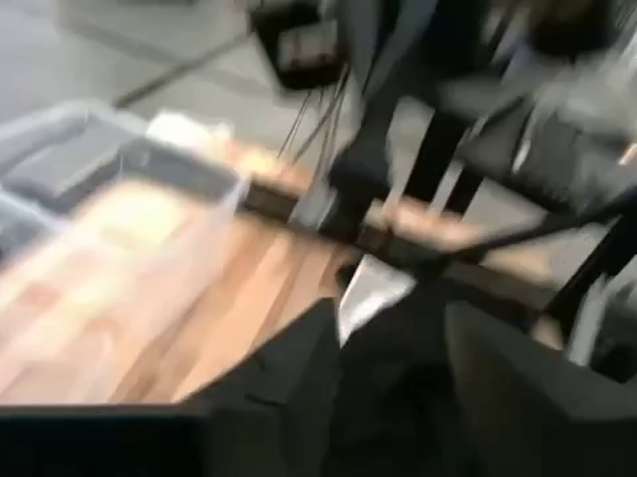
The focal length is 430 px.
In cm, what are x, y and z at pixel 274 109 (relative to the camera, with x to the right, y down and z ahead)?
(-29.9, -89.1, 300.5)

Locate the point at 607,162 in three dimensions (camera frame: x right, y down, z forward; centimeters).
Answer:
(67.6, -17.9, 94.9)

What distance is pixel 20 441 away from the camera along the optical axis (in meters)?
0.037

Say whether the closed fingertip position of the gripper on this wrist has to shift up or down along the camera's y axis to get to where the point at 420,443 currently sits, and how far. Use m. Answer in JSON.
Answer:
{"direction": "down", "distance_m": 0.189}

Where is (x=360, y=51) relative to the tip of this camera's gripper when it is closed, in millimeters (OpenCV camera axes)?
(1, -111, 100)

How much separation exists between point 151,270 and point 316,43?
0.913ft

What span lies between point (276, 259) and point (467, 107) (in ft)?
1.527

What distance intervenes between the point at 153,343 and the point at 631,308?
2.422 feet

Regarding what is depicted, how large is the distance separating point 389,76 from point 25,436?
19.1 cm

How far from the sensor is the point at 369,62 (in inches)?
8.06

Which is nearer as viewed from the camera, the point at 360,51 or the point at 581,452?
the point at 581,452

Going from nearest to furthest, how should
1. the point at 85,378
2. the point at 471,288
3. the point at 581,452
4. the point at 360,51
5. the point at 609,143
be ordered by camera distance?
the point at 581,452 → the point at 360,51 → the point at 85,378 → the point at 471,288 → the point at 609,143

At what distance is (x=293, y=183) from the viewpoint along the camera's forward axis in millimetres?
784

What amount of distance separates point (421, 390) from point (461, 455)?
0.243 feet

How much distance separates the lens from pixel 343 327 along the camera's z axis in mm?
534

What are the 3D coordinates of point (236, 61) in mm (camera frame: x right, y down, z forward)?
(-645, -1416, 3507)

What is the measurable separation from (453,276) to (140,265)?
46.2 cm

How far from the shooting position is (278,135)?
2.736 metres

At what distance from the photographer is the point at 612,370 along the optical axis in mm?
658

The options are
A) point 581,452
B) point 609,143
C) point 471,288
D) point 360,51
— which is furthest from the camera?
point 609,143

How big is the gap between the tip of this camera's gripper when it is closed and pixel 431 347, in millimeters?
426

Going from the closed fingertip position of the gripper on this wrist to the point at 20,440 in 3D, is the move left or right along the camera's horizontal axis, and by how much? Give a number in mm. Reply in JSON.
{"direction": "left", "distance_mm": 44}

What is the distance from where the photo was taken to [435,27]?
0.644ft

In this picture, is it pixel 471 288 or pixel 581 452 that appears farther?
pixel 471 288

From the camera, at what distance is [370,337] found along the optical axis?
1.666ft

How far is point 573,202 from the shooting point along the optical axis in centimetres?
77.4

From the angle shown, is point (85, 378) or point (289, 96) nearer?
point (289, 96)
